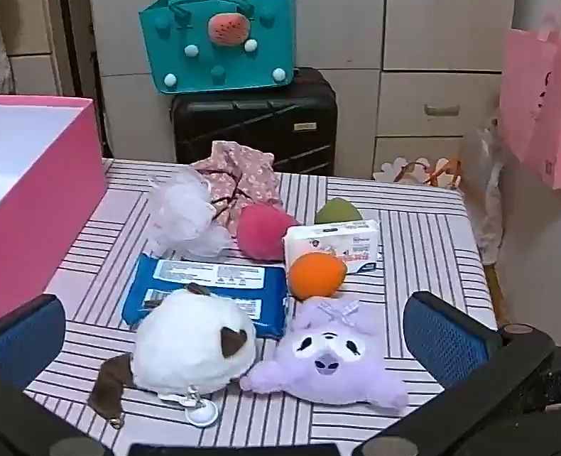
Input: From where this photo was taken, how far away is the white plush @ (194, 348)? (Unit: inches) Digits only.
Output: 12.6
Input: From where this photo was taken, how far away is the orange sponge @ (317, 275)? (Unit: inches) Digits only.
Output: 16.4
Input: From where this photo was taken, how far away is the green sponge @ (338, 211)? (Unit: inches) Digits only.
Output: 19.2
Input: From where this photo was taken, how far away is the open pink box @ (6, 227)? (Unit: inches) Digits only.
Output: 14.5
